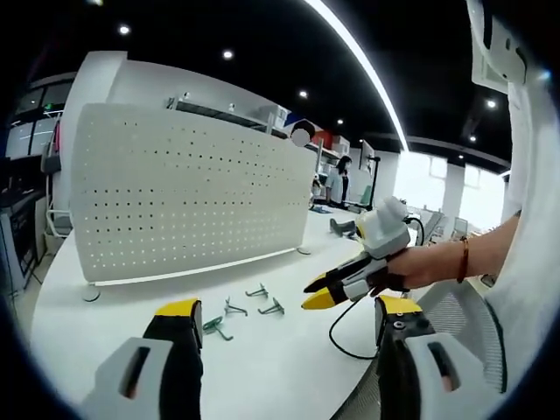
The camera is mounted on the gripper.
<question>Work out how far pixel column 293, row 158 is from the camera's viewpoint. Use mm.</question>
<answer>Around 573 millimetres.</answer>
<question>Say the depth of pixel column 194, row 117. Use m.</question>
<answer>Around 0.321 metres.</answer>
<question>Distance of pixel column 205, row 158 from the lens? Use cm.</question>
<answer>Around 36.9 centimetres.</answer>
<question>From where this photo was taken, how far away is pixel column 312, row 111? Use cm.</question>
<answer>Around 417.4 centimetres.</answer>
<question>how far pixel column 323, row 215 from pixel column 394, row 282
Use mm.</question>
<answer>Around 1304 millimetres.</answer>
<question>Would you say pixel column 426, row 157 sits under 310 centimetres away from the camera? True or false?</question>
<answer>False.</answer>
